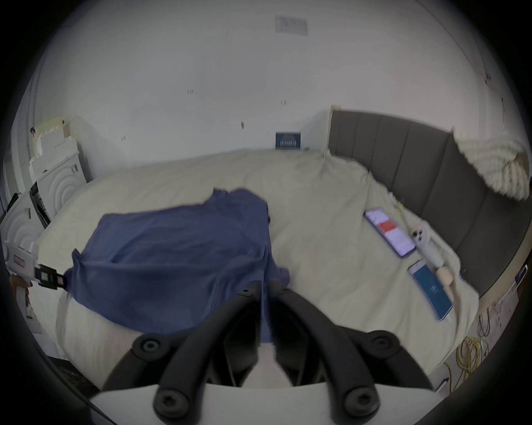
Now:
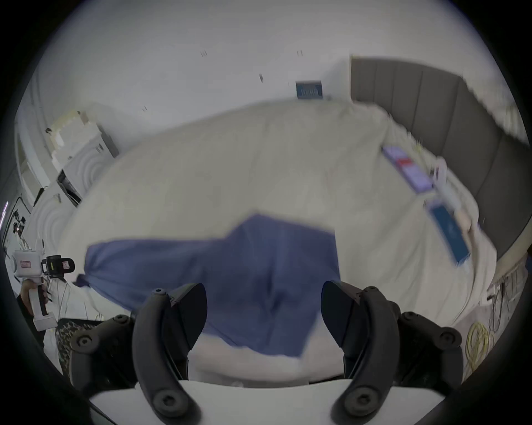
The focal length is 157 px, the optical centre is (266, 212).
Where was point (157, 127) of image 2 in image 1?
[133, 161]
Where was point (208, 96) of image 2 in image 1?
[187, 137]
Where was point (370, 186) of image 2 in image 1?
[355, 263]
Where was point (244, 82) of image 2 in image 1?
[225, 127]
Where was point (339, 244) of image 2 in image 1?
hidden
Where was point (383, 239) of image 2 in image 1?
[369, 321]
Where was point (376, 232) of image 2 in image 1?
[362, 315]
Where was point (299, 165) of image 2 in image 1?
[281, 242]
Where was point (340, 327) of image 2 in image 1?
on the gripper
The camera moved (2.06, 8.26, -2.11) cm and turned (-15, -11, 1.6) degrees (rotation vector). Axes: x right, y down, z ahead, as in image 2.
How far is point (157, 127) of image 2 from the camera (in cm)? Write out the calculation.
In image 1: (133, 161)
Lens distortion: too large to triangulate
Depth: about 100.3 cm
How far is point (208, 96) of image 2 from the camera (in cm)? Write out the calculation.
In image 1: (187, 137)
Lens distortion: too large to triangulate
Depth: about 87.1 cm
